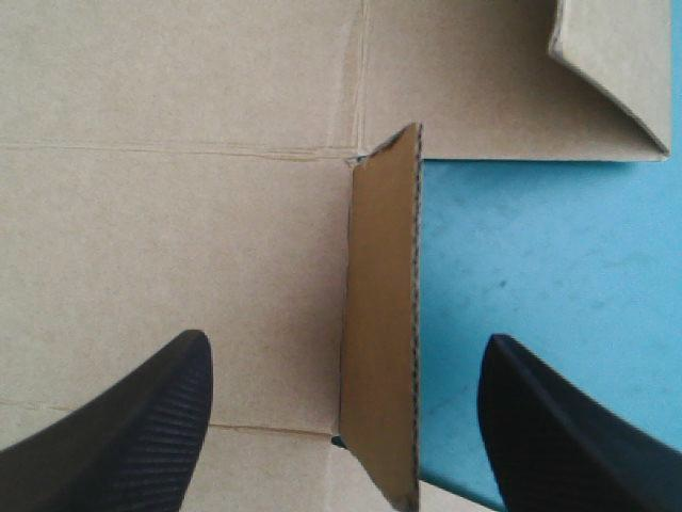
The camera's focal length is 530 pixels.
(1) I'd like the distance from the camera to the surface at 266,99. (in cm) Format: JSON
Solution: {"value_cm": 20.2}
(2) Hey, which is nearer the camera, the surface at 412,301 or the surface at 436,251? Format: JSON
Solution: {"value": "surface at 412,301"}
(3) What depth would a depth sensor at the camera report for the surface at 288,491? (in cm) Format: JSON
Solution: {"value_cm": 19.0}
